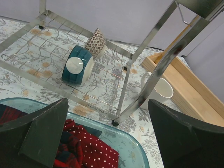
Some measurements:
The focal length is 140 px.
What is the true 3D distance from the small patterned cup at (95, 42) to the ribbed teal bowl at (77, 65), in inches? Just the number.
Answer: 4.8
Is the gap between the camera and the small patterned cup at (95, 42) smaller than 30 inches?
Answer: Yes
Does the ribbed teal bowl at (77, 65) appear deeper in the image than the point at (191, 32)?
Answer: Yes
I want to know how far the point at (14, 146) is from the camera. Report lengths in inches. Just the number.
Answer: 2.6
